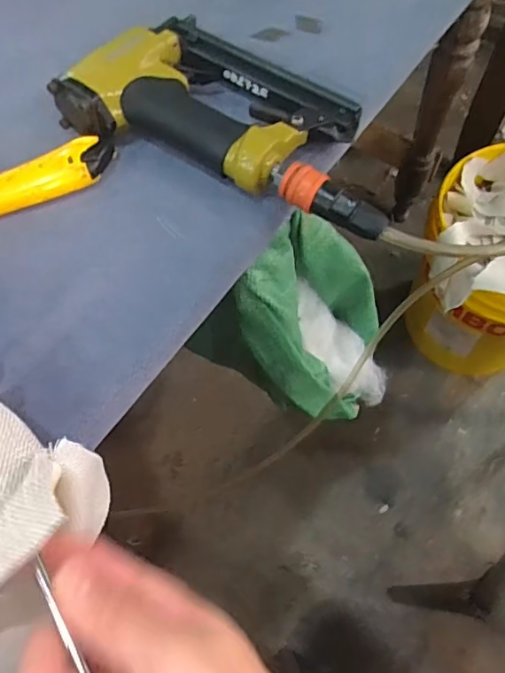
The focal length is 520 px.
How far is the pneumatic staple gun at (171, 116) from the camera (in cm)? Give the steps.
Edges: (49, 92), (384, 214)
Actual size ≈ 26.4 cm
Size in pixels = √((384 - 49)² + (214 - 92)²) = 357 px
Distance from the camera = focal length · actual size / size in pixels = 520 · 26.4 / 357 = 38.5 cm
